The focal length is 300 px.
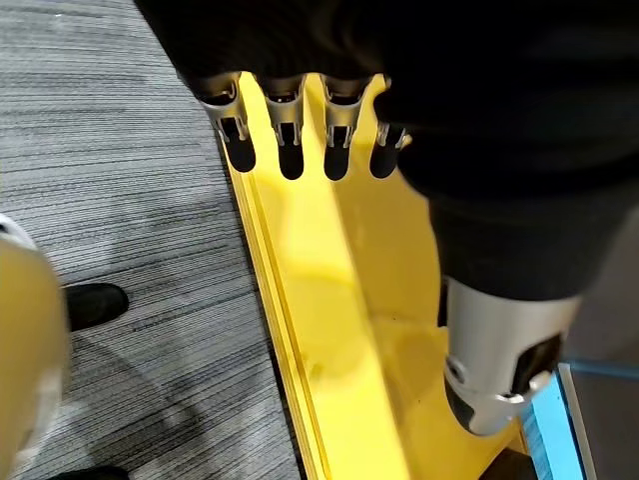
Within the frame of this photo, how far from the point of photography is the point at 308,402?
1.303 ft

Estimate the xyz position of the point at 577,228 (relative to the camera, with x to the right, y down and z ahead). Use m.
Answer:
(0.052, -0.004, 0.062)

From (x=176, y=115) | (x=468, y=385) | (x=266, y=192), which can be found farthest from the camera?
(x=176, y=115)

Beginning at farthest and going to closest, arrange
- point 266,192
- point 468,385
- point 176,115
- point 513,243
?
1. point 176,115
2. point 266,192
3. point 468,385
4. point 513,243

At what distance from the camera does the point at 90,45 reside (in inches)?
19.89

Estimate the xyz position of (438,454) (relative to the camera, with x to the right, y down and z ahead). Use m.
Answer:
(0.172, 0.322, 0.461)

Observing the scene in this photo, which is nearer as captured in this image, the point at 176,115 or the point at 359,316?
the point at 359,316

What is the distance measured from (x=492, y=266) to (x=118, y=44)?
2.342ft

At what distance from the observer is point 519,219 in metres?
0.06

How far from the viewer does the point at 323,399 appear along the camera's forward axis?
399 mm

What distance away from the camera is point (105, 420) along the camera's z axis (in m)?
0.45

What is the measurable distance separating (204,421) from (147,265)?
281mm

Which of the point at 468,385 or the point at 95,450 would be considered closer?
the point at 468,385

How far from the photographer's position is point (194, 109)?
1.870ft

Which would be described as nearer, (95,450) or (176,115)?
(95,450)

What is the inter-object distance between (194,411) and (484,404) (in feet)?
1.73

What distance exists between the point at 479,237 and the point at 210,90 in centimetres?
9.8

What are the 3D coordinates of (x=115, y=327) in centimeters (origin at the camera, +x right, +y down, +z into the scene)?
(-33.7, 12.8, 47.2)

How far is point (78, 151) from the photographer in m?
0.47

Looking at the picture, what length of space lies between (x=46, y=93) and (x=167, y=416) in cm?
54.7

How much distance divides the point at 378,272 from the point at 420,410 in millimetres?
221

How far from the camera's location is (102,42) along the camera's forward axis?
20.30 inches

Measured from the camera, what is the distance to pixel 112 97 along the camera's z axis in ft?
1.67
